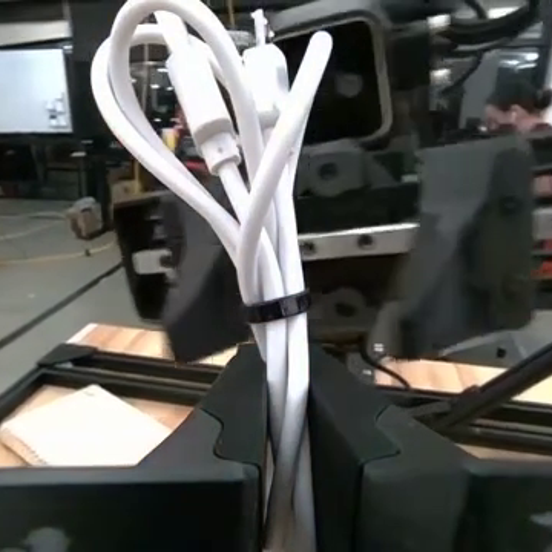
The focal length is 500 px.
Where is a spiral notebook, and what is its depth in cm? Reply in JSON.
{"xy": [86, 430], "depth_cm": 55.3}
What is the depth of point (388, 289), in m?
0.185
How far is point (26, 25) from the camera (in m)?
4.651
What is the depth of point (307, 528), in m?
0.082
